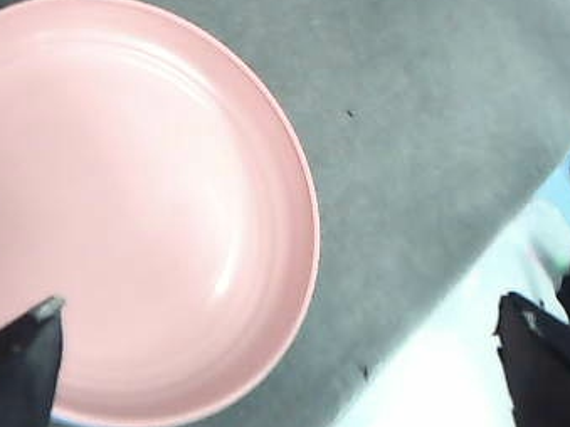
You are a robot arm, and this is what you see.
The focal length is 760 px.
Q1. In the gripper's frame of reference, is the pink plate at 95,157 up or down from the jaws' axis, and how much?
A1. Down by 6.8 centimetres

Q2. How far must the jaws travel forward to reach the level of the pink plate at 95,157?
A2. 23.9 centimetres

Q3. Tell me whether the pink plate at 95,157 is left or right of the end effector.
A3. Left

